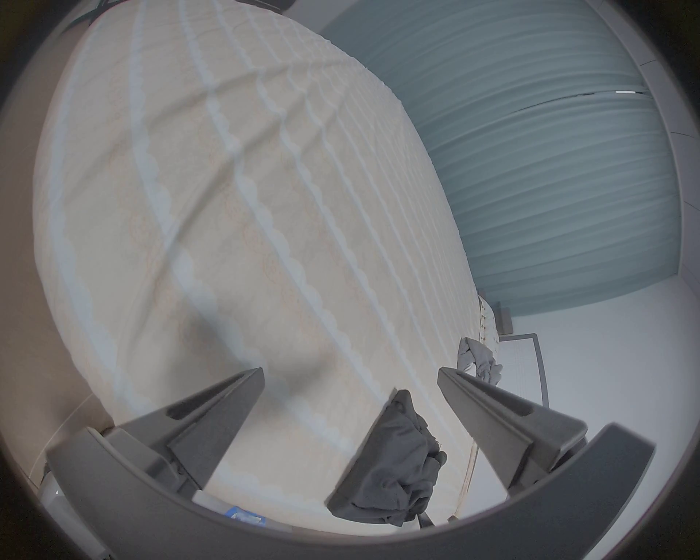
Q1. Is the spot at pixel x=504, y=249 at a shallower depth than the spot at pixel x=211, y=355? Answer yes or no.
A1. No

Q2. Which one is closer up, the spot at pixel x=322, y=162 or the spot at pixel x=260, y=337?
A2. The spot at pixel x=260, y=337

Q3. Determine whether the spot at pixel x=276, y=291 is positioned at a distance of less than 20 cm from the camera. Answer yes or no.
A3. Yes

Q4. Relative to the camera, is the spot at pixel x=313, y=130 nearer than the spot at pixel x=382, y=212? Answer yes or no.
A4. Yes

